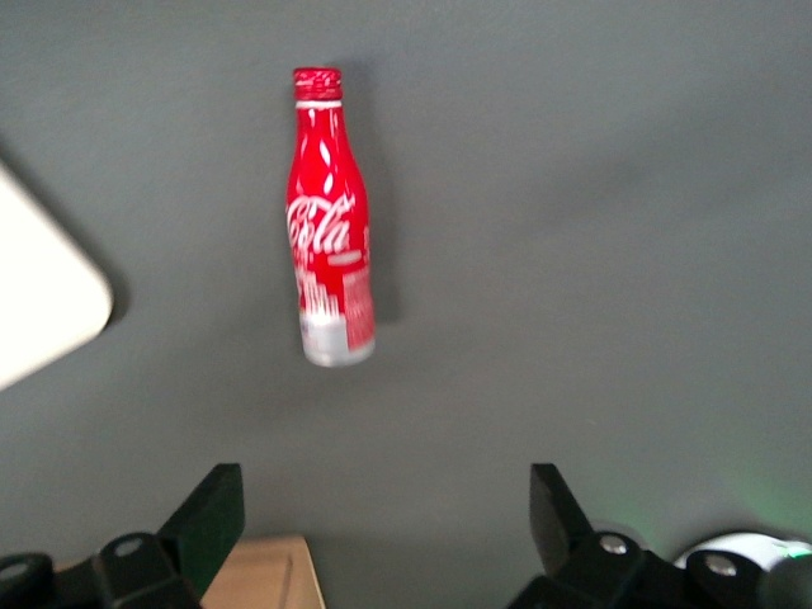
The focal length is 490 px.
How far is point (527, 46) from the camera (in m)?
0.304
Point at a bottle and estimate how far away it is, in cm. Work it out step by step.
Position in the image: (330, 229)
Endpoints: (320, 68), (335, 367)
Size in the image = √((335 - 320)² + (367 - 68)²) = 299 px
Actual size ≈ 18.4 cm
Distance from the camera = focal length × actual size / size in the image = 490 × 18.4 / 299 = 30.2 cm
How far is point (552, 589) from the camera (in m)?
0.077
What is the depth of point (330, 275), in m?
0.304
